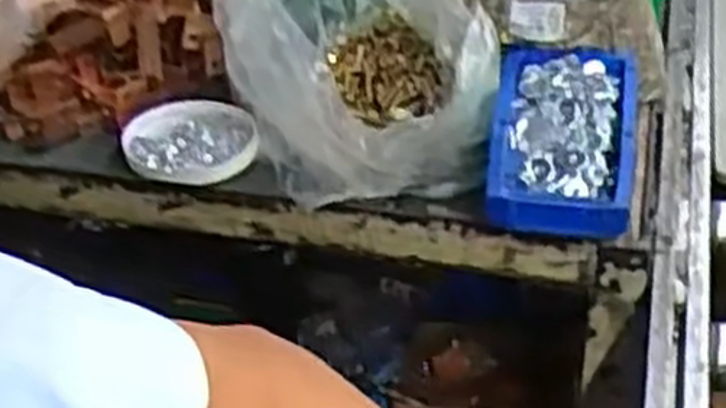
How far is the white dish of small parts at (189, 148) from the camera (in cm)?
81.8
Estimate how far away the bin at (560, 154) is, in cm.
79.4
